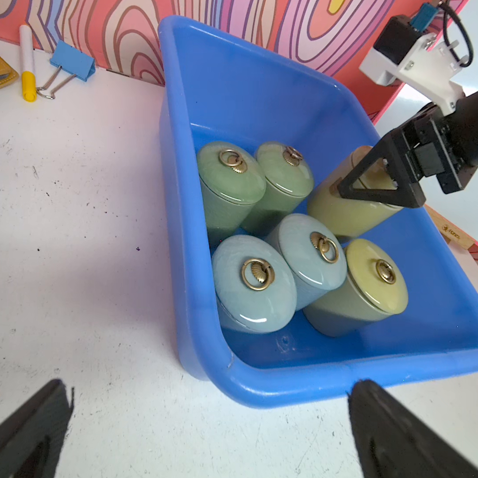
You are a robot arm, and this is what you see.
How far to the side of the end effector does the basket near x=288, y=388 lie? A rough figure will do. Don't use digits. forty-four millimetres right
How far in front of the tool tip does the basket near x=288, y=388 sit along the gripper's axis, ignoring sideways offset? A rough figure will do. Don't use digits. forty-seven millimetres
